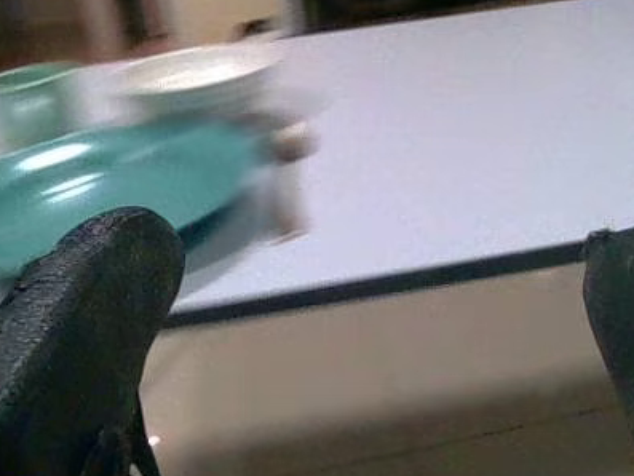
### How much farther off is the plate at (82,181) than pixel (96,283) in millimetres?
About 408 mm.

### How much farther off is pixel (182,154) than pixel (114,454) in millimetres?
About 422 mm.

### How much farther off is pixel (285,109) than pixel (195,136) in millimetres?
About 110 mm.

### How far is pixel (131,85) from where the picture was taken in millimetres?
About 576 mm.

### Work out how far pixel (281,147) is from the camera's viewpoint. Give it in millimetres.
About 532 mm.

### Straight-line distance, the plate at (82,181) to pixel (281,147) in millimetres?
About 156 mm.

